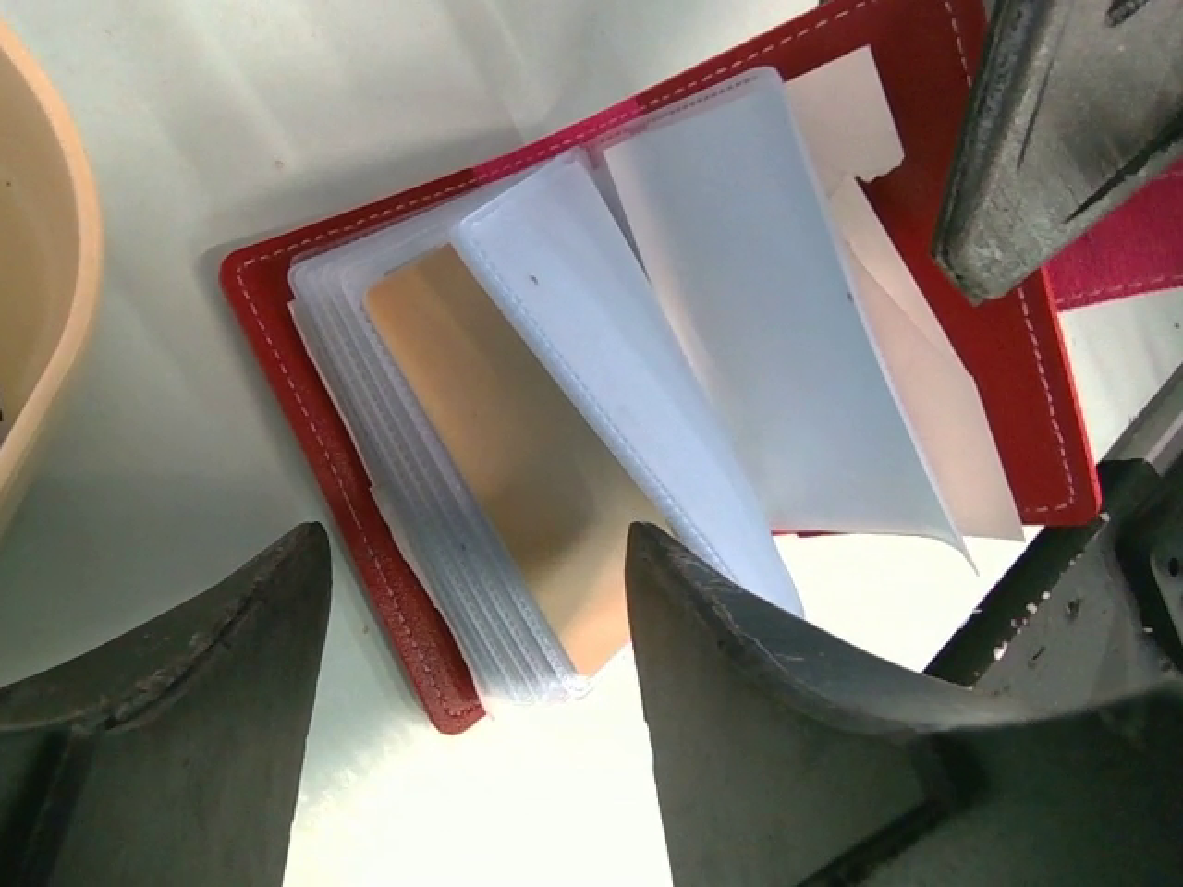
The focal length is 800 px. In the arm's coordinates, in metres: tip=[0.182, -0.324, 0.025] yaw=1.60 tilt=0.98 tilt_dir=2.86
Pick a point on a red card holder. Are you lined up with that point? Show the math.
Red card holder: at (923, 82)
Spot straight below the gripper: (476, 541)
Offset right in the image ≈ 0.061 m
Offset up in the image ≈ 0.078 m
Image right, in the arm's axes = (cos(yaw), sin(yaw)) = (cos(1.60), sin(1.60)) = (-0.029, 1.000)
Image up, in the arm's axes = (-sin(yaw), cos(yaw)) = (-1.000, -0.029)
Move = offset right × image right + offset up × image up = 0.061 × (-0.029, 1.000) + 0.078 × (-1.000, -0.029) = (-0.080, 0.059) m
Goal = tip + move = (0.182, -0.324) + (-0.080, 0.059) = (0.102, -0.265) m
Length of the move = √((-0.080)² + 0.059²) = 0.099 m
Lined up (within 0.02 m)? 0.099 ≥ 0.02, so no
